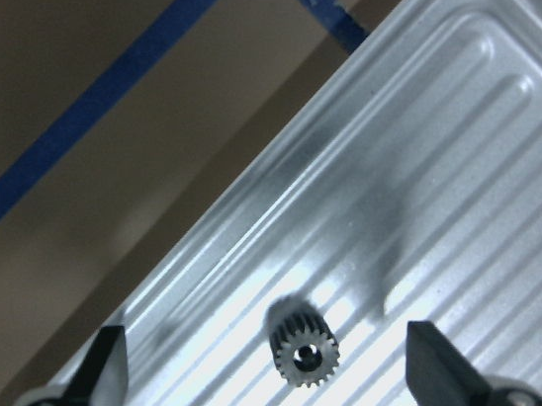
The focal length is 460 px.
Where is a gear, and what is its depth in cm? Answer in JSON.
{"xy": [305, 347], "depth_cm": 15.0}
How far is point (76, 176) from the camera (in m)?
0.154
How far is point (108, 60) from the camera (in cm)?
15.1
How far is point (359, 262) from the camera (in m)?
0.157
